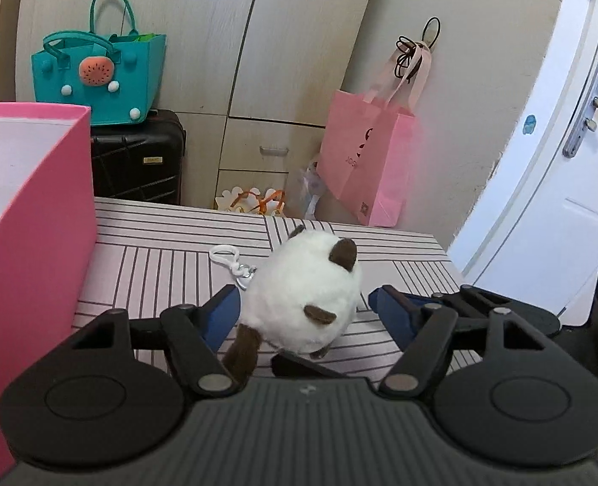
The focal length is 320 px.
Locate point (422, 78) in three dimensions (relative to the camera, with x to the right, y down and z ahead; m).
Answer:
(0.273, -0.358, 0.597)

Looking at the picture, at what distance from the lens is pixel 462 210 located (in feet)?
1.735

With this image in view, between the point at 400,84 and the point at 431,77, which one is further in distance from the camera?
the point at 400,84

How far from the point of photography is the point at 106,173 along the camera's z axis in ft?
2.120

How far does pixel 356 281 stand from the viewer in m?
0.189

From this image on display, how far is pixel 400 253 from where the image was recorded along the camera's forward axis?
1.107 ft

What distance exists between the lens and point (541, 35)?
1.023 ft

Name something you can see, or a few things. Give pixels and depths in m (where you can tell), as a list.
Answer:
- black suitcase (135, 157): 0.663 m
- open pink box (26, 226)
- white door (589, 187)
- pink paper bag (365, 157): 0.691 m
- white key clip (230, 260): 0.258 m
- round white plush cat (302, 289): 0.177 m

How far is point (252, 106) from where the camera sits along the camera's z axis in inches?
35.61

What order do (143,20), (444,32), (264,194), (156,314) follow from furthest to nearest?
1. (264,194)
2. (143,20)
3. (444,32)
4. (156,314)

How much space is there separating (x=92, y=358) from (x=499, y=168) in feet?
1.876

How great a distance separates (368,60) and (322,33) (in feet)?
0.536

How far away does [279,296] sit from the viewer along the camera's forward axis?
17.9 cm

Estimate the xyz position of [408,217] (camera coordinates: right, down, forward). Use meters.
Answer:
(0.243, -0.054, 0.672)

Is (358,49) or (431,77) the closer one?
(431,77)

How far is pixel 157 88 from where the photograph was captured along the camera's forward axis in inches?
29.93

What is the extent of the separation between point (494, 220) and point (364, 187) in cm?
29.7

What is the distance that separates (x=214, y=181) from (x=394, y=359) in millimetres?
943
